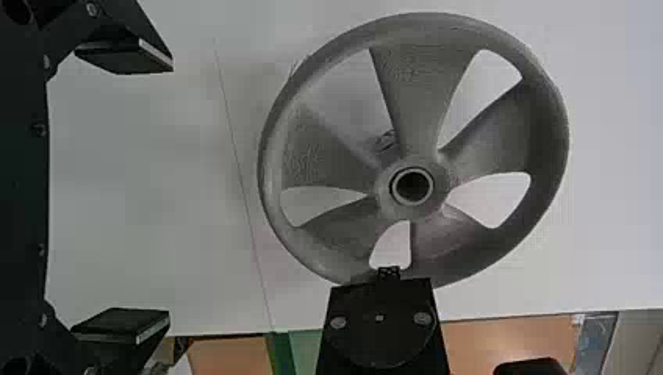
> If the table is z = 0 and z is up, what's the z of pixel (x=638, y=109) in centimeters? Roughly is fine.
0 centimeters
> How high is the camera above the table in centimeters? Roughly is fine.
40 centimeters
